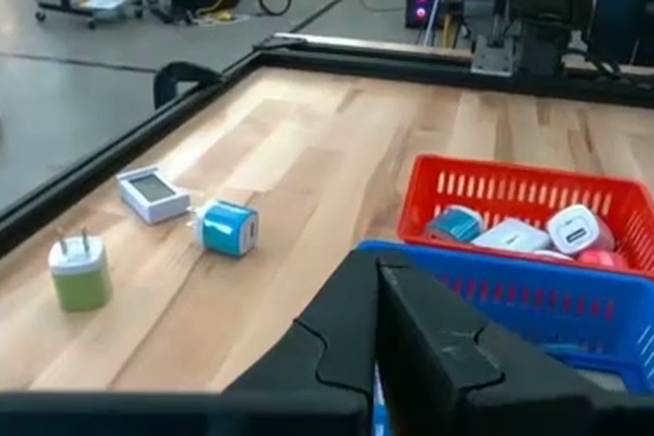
gripper opening for the white charger @ (x=581, y=233): 3.4 cm
